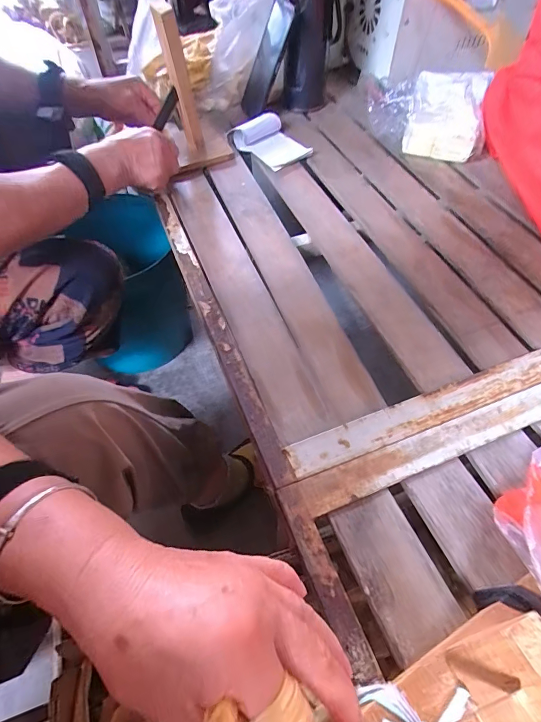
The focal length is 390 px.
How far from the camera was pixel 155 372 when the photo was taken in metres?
0.816

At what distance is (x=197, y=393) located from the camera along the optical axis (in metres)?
0.809

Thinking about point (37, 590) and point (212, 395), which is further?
point (212, 395)

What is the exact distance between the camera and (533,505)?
298 millimetres

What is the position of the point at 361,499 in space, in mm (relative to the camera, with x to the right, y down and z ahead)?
(77, 118, 332)

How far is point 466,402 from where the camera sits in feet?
1.266

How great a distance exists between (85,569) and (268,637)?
0.088 metres

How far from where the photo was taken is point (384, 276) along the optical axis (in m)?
0.483

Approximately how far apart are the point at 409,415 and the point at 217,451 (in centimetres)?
29.3

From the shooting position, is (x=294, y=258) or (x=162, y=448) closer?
(x=162, y=448)

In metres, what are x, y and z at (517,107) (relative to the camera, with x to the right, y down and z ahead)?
(0.366, -0.376, 0.578)

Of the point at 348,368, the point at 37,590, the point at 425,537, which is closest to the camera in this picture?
the point at 37,590

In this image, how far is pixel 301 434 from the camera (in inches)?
14.59

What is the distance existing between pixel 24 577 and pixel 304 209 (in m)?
0.512

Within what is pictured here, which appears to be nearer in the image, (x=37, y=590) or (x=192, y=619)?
(x=192, y=619)

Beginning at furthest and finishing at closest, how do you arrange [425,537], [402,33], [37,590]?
[402,33], [425,537], [37,590]

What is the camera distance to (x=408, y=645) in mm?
270

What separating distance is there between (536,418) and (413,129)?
49.7 cm

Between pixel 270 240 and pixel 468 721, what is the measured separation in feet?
1.606

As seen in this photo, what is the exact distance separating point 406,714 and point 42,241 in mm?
566

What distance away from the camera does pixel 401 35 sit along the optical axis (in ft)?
2.268

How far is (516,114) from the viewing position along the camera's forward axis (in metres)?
0.579

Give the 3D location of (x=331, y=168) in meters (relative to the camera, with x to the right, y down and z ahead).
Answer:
(0.099, -0.311, 0.632)
